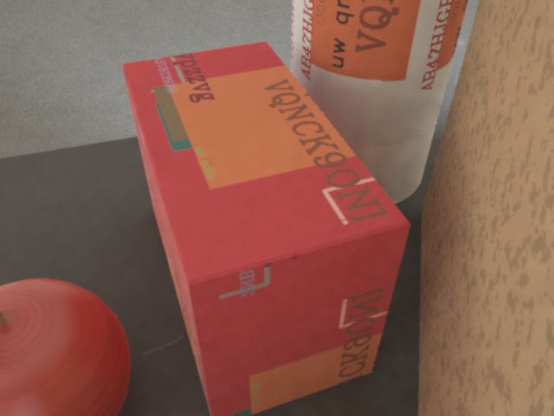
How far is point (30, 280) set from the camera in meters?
0.166

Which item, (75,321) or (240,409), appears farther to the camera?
(240,409)

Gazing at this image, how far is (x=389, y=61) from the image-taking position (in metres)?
0.207

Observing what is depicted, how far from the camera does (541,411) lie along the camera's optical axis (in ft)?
0.262

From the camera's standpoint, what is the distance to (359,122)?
0.747ft

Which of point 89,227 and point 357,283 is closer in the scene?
point 357,283

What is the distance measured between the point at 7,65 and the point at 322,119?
99.36 inches

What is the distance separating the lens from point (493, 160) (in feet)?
0.435

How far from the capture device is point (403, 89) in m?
0.217

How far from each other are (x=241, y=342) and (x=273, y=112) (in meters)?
0.080

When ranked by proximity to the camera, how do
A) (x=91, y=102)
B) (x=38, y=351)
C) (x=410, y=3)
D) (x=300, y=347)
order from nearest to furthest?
(x=38, y=351), (x=300, y=347), (x=410, y=3), (x=91, y=102)

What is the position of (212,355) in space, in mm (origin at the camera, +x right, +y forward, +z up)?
(-19, 149, -43)

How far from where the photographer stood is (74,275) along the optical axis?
230 millimetres

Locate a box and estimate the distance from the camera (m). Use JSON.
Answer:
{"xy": [263, 226], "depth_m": 0.138}

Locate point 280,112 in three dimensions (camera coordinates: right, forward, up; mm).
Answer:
(1, 180, 34)

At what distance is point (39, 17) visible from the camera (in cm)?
267.5

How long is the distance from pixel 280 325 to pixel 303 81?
12.5 cm

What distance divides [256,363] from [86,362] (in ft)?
0.166
